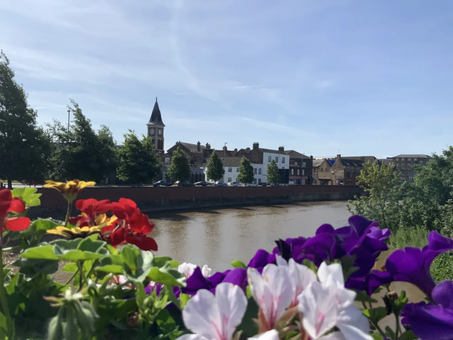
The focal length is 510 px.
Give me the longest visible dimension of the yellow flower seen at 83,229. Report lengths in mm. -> 65 mm.
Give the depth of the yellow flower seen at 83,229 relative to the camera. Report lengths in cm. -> 46.3 cm.
